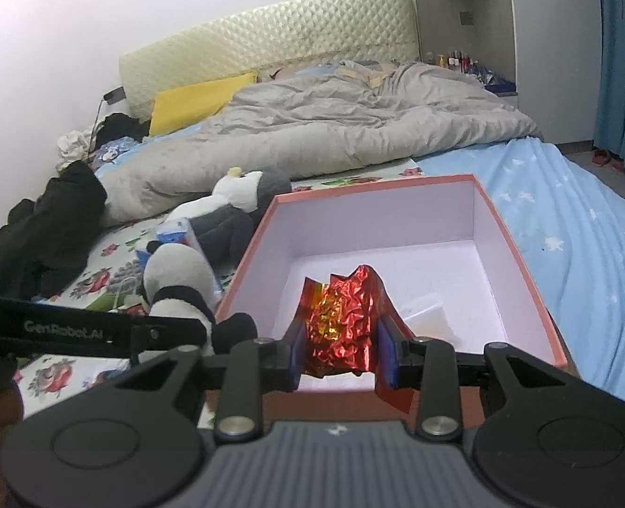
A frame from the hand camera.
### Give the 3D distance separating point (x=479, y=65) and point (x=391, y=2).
Roughly 64.1 centimetres in a straight line.

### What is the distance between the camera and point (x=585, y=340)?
That's 31.1 centimetres.

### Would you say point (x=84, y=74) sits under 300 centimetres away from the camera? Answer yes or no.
yes

